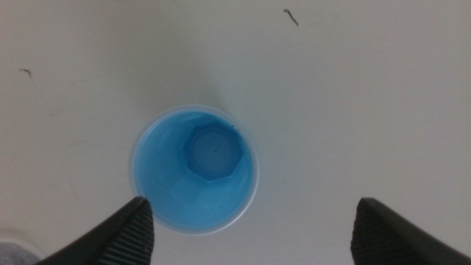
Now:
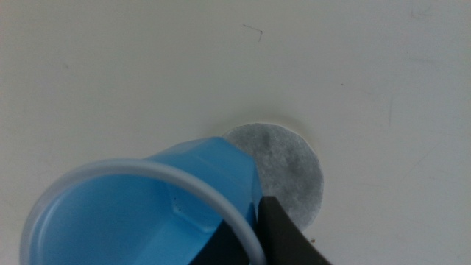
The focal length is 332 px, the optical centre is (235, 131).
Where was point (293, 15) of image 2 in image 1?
out of view
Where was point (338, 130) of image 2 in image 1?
[60, 222]
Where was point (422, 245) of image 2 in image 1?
out of view
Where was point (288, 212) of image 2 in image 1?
on the gripper
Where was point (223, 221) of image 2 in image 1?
on the gripper
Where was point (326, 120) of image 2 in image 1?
[48, 218]
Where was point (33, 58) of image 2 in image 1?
out of view
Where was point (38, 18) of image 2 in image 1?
out of view
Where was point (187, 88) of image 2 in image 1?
out of view
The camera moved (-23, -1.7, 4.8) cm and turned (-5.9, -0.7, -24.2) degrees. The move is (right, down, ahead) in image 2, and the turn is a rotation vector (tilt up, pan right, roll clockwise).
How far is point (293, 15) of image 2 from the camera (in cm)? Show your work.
In image 1: out of view, so can't triangulate
Depth ≈ 23.4 cm
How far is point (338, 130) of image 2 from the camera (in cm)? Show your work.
In image 1: (60, 222)
Lens distortion: small
Without the rotation = (60, 222) rotated by (5.9, 0.7, 24.2) degrees = (52, 110)
Parallax in x = 52 - 338 = -286 px
Pixels from centre = 52 - 235 = -183 px
Depth = (focal length · move right - pixels from centre · move ahead) / parallax = (332 · (-23) - (-183) · 4.8) / (-286) = (-7636 - (-878.4)) / (-286) = -6757.6 / (-286) = 23.6 cm
